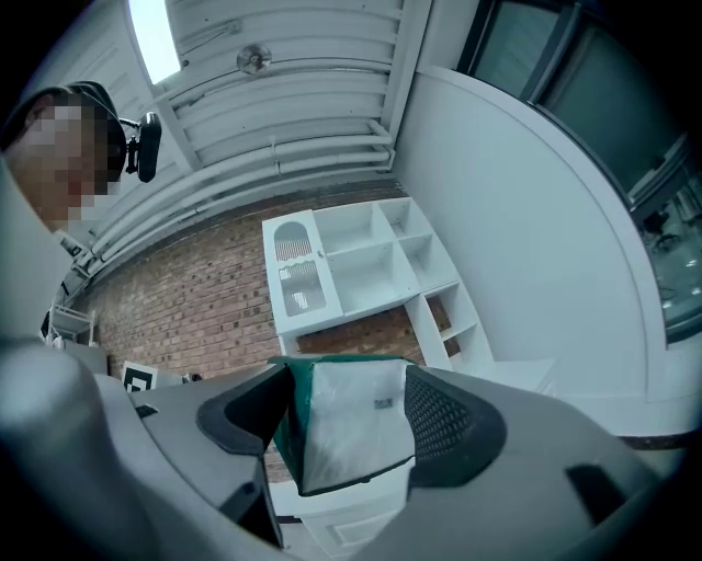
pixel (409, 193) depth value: 148.9 centimetres
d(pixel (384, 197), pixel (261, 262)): 121.0 centimetres
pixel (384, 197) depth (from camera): 145.1 centimetres
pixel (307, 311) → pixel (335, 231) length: 64.5 centimetres
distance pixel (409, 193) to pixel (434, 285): 113.3 centimetres
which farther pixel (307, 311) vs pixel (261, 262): Pixel (261, 262)
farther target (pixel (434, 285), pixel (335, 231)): Pixel (335, 231)
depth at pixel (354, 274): 106.5 centimetres
